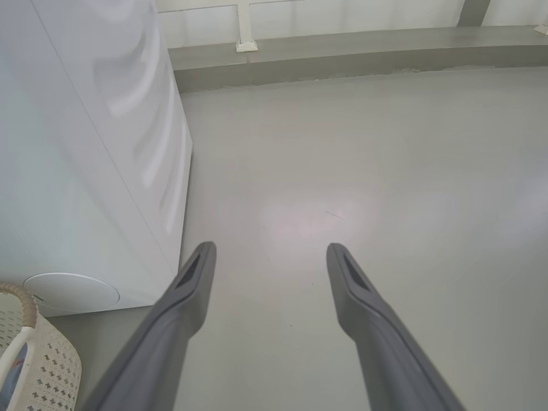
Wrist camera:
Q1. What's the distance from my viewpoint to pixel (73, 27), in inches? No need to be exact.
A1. Maybe 9 inches.

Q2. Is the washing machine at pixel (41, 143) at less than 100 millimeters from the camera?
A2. no

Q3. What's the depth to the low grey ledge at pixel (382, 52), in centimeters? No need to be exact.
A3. 96 centimeters from the camera.

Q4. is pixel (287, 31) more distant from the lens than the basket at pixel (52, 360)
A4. yes

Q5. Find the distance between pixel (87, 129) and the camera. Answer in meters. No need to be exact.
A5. Depth: 0.23 meters.

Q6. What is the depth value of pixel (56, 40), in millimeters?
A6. Its depth is about 202 millimeters.

